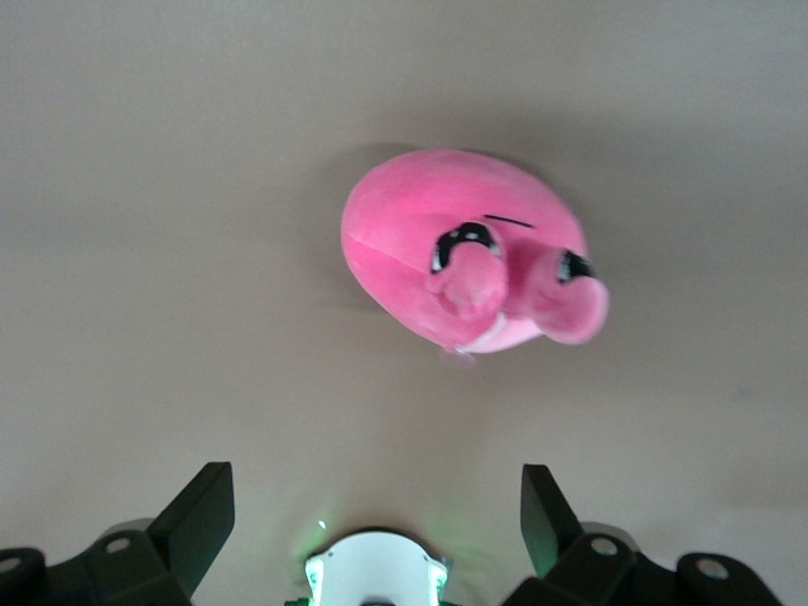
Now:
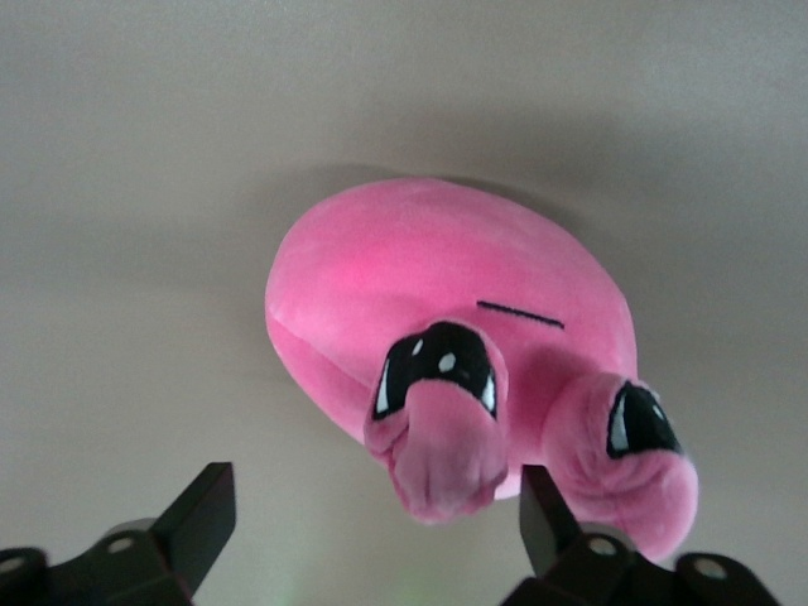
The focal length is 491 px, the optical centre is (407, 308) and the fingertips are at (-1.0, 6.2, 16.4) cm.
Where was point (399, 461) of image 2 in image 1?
[452, 291]
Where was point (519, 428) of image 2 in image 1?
[513, 286]
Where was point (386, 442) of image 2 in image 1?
[440, 285]
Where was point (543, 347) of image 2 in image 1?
[522, 239]
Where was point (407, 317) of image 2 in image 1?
[443, 226]
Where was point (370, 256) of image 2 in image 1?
[418, 194]
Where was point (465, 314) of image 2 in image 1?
[478, 220]
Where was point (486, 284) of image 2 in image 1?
[488, 205]
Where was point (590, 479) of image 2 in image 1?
[548, 298]
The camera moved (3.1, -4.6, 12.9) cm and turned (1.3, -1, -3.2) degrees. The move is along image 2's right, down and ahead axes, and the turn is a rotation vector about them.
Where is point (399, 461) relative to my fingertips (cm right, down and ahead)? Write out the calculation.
Match in image 1: (452, 291)
Lens distortion: small
With the camera's turn undone = (452, 291) rotated by (-1.3, 1, 3.2) degrees = (461, 305)
Parallax in y = 305 − 461 = -156 px
Pixels from centre = 305 − 308 = -3 px
Depth = (focal length × move down − pixels from centre × move ahead) ÷ parallax = (491 × (-4.6) − (-3) × 12.9) ÷ (-156) = (-2258.6 − (-38.7)) ÷ (-156) = -2219.9 ÷ (-156) = 14.2 cm
Right of the camera = (x − centre x) × depth ÷ focal length = (399 − 407) × 14.2 ÷ 491 = -0.2 cm
Down from the camera = (y − centre y) × depth ÷ focal length = (461 − 308) × 14.2 ÷ 491 = 4.4 cm
From the fingertips = (right, down, depth) − fingertips = (-0.2, 4.4, 14.2) − (-1.0, 6.2, 16.4) = (0.8, -1.8, -2.2) cm
Between the fingers? no
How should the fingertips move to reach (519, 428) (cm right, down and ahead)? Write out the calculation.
Match in image 1: (513, 286)
Lens distortion: small
With the camera's turn undone = (513, 286) rotated by (-1.3, 1, 3.2) degrees = (523, 303)
Parallax in y = 303 − 428 = -125 px
Pixels from centre = 303 − 308 = -5 px
Depth = (focal length × move down − pixels from centre × move ahead) ÷ parallax = (491 × (-4.6) − (-5) × 12.9) ÷ (-125) = (-2258.6 − (-64.5)) ÷ (-125) = -2194.1 ÷ (-125) = 17.6 cm
Right of the camera = (x − centre x) × depth ÷ focal length = (519 − 407) × 17.6 ÷ 491 = 4.0 cm
Down from the camera = (y − centre y) × depth ÷ focal length = (428 − 308) × 17.6 ÷ 491 = 4.3 cm
From the fingertips = (right, down, depth) − fingertips = (4.0, 4.3, 17.6) − (-1.0, 6.2, 16.4) = (5.0, -1.9, 1.2) cm
Between the fingers? no
